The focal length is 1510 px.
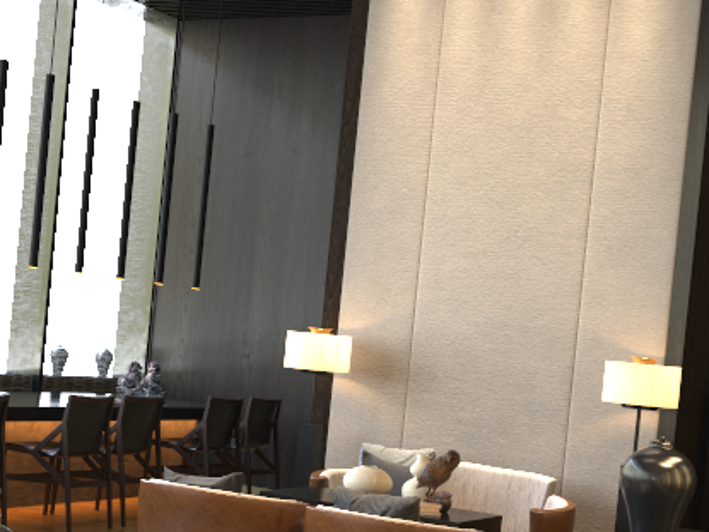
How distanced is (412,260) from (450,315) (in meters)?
0.40

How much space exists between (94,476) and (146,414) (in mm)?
515

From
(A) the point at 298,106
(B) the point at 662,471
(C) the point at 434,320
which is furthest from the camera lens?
(A) the point at 298,106

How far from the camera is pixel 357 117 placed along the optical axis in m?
9.08

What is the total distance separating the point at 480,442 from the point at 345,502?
2.45 metres

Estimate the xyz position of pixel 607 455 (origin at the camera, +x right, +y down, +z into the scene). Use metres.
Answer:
(1.34, 1.02, 8.26)

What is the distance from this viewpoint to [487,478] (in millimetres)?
8234

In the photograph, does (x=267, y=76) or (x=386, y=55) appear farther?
(x=267, y=76)

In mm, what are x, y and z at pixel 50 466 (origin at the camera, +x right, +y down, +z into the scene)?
(-1816, 1195, 8879)

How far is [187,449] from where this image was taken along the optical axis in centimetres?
1047

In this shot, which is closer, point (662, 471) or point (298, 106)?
point (662, 471)

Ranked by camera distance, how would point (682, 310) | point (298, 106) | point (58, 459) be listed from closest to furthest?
point (682, 310), point (58, 459), point (298, 106)

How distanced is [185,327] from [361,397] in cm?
437

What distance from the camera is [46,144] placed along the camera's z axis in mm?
9788

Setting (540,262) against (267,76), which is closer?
(540,262)

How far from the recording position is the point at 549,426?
27.6ft

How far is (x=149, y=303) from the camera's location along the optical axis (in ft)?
43.1

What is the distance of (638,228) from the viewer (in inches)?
327

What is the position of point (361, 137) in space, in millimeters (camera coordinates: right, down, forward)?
(32, -752, 9055)

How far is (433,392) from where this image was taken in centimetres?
872

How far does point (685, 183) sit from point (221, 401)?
12.0 ft

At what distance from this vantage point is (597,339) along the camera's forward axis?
8335mm

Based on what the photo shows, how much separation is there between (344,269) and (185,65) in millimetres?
4757
